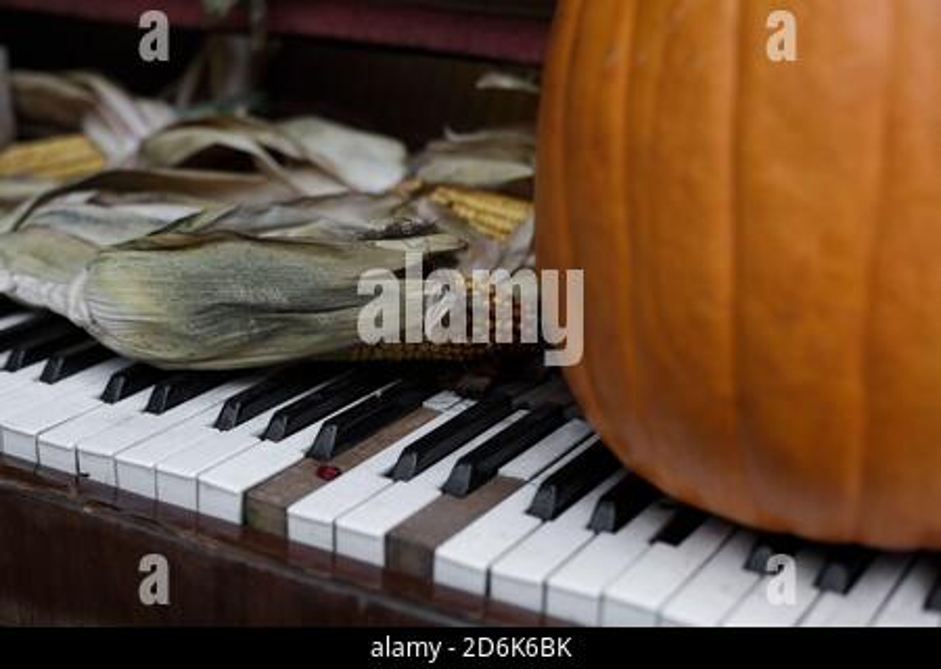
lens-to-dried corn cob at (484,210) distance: 114 centimetres
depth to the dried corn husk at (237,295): 101 centimetres
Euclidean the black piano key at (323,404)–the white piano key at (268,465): 7 centimetres
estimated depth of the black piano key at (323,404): 101 centimetres
